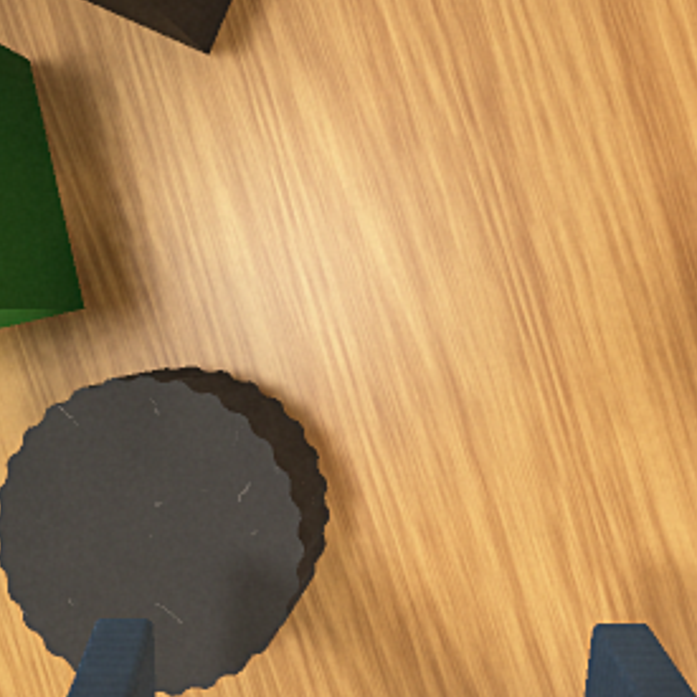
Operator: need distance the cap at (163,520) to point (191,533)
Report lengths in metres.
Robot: ~0.005 m
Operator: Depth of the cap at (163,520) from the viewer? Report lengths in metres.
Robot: 0.136 m or so.
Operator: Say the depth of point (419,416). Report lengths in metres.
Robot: 0.153 m from the camera.
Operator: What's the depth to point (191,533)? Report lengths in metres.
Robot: Point (191,533) sits about 0.135 m away.
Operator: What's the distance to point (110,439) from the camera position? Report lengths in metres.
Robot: 0.137 m or so.
